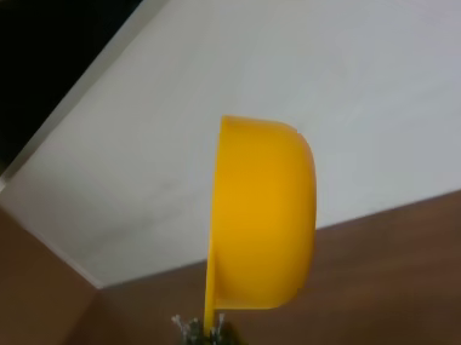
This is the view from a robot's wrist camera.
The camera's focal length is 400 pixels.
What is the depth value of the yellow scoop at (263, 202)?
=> Around 0.094m.
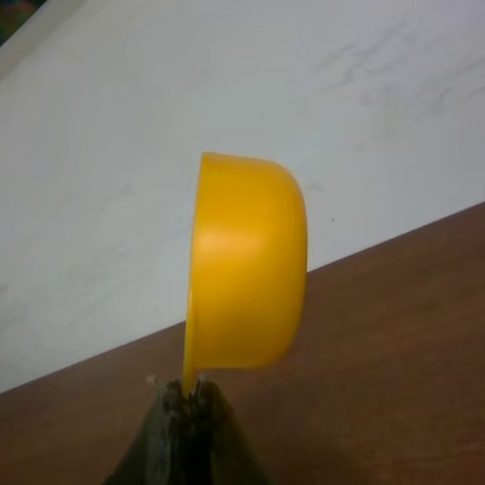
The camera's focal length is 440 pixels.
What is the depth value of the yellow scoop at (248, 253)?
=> Around 0.093m.
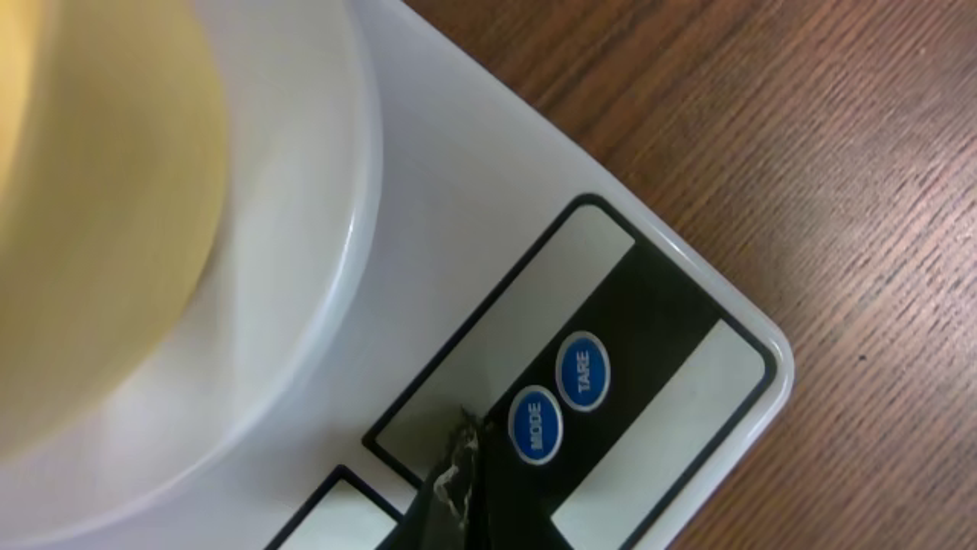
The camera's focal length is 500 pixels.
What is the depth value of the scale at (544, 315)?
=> Around 0.099m.
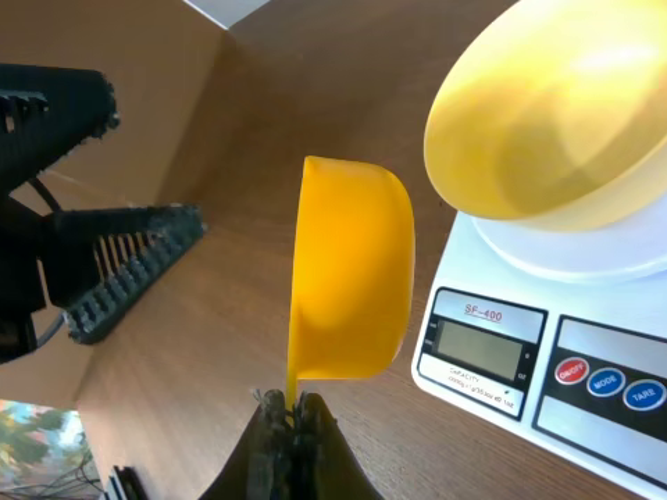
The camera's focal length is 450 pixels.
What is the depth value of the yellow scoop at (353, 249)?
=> Around 0.102m.
